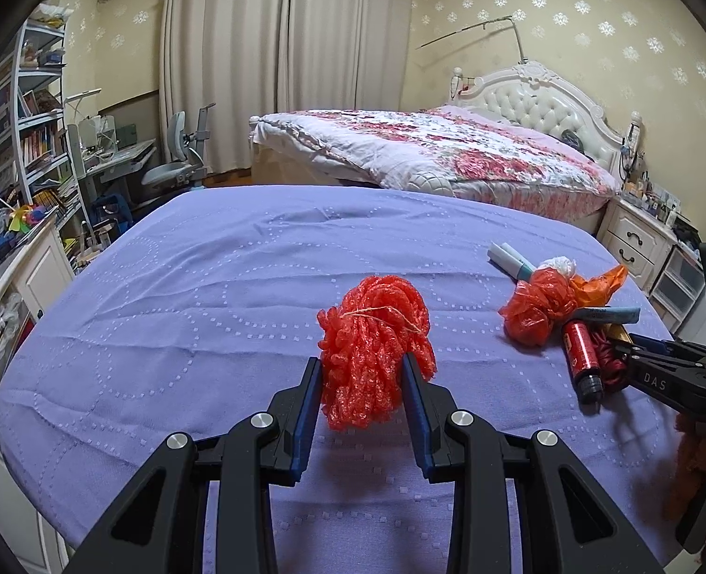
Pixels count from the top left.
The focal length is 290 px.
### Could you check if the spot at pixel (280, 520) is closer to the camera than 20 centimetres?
Yes

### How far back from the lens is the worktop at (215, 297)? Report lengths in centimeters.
22.3 centimetres

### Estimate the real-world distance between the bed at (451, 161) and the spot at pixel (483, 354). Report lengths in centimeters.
55.6 centimetres

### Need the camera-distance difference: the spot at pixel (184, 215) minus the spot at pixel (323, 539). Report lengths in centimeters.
26.4 centimetres

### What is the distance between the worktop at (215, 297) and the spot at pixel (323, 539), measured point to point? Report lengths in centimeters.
19.5 centimetres

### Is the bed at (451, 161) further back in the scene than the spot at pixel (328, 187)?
Yes

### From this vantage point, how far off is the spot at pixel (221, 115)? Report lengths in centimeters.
204.0 centimetres

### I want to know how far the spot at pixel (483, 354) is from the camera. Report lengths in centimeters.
18.6 centimetres

